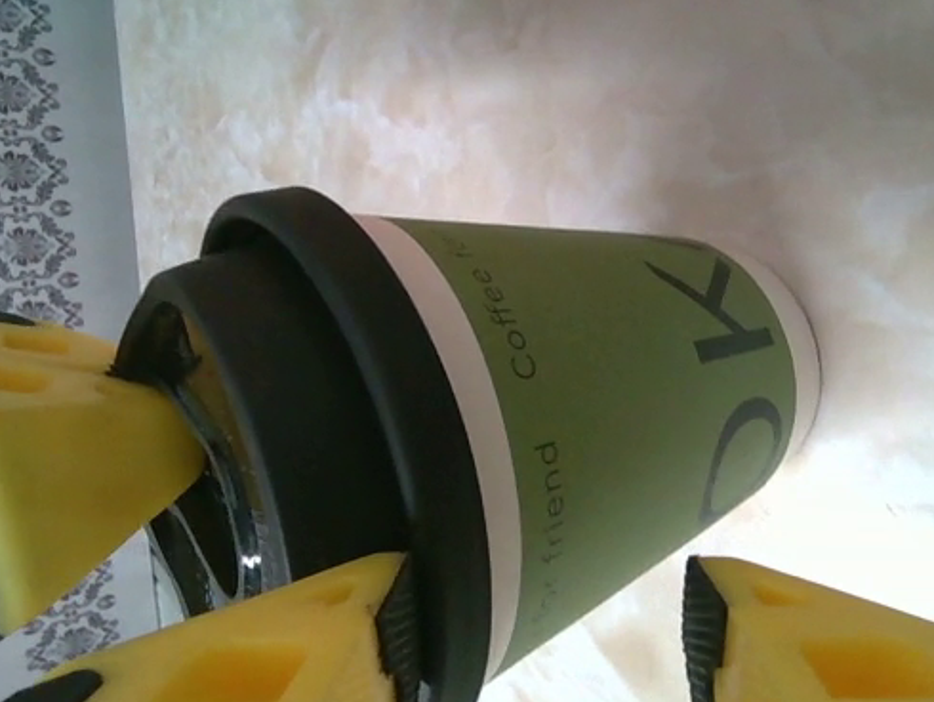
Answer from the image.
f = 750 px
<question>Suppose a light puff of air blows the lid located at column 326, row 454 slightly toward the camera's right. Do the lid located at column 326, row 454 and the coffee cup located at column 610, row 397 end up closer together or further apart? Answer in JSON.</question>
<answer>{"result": "closer together"}</answer>
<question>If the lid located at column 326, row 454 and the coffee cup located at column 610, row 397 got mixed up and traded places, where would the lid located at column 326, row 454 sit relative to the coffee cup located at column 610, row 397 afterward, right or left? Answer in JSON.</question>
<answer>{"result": "right"}</answer>
